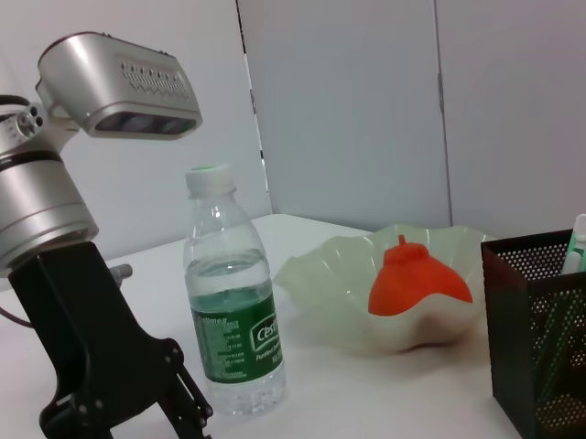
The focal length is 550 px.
The bottle is approximately 6 centimetres in width.
Physically, the bottle is about 18 centimetres in length.
The estimated distance from the fruit plate located at column 311, row 275 to the bottle located at column 230, row 303 is 19 centimetres.
Along the camera's viewing axis, the bottle is 38 centimetres out.
The depth of the fruit plate is 56 centimetres.
